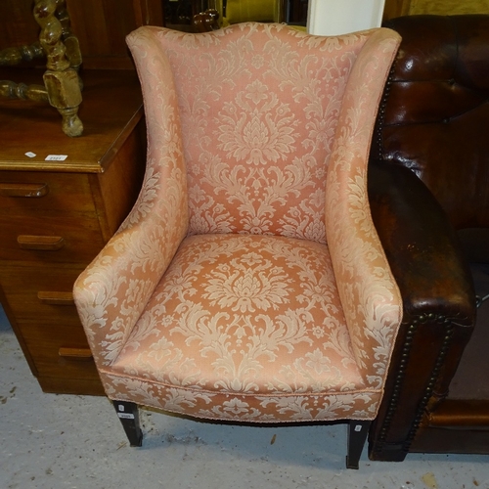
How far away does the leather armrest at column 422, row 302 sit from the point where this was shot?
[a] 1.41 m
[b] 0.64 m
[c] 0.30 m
a
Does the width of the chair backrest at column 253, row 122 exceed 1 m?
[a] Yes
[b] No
b
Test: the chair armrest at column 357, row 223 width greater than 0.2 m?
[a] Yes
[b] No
b
